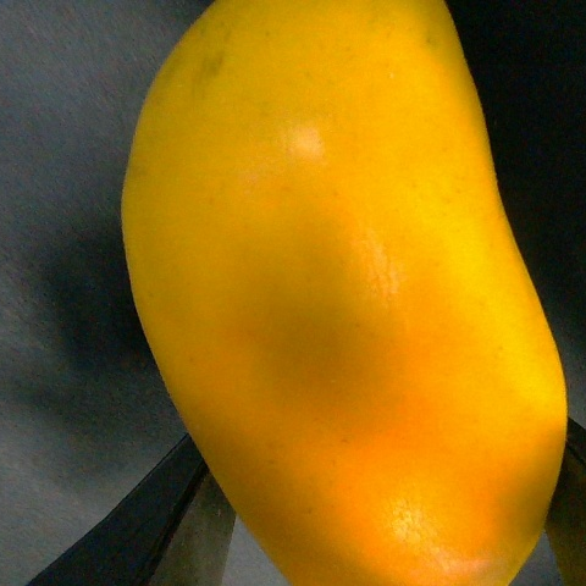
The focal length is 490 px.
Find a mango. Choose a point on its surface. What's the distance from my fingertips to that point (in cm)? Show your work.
Where the fingertips would meet: pixel (371, 408), depth: about 10.0 cm
Mango: pixel (338, 305), depth: about 6.1 cm
Forward = object depth - fingertip depth = 6.1 - 10.0 = -3.9 cm
Right of the fingertips: about -0.7 cm
Down from the fingertips: about -2.2 cm
Straight-line distance = sqrt(forward^2 + right^2 + down^2) = sqrt((-3.9)^2 + (-0.7)^2 + (-2.2)^2) = 4.5 cm
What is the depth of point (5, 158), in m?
0.10
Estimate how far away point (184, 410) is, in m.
0.07
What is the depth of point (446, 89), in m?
0.06
